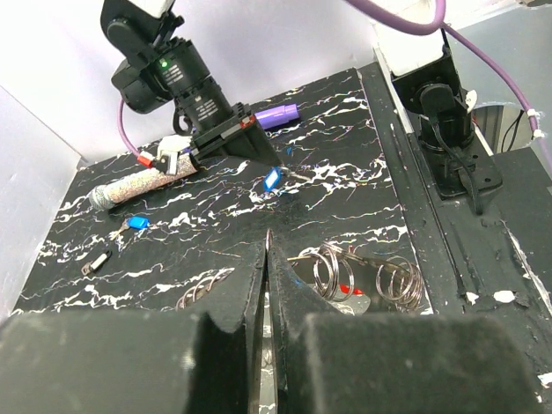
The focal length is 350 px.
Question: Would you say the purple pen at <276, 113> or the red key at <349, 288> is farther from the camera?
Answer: The more distant is the purple pen.

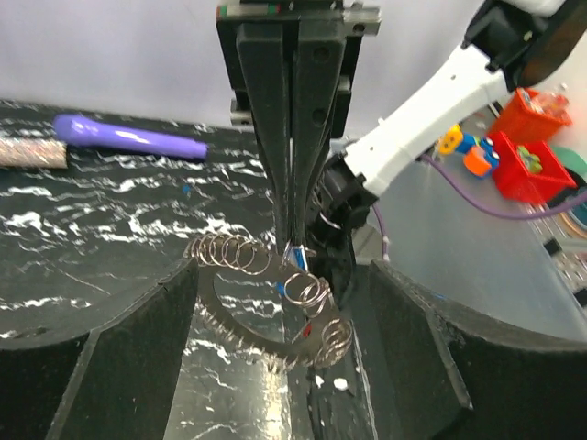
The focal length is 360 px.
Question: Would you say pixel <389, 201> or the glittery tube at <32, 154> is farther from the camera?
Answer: The more distant is pixel <389, 201>.

